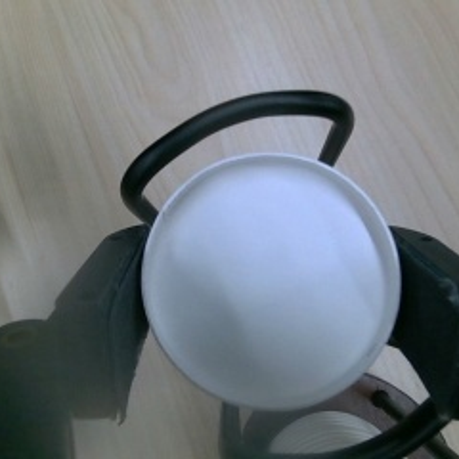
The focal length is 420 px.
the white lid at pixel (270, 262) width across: 5.0cm
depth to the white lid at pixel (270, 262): 8.2cm
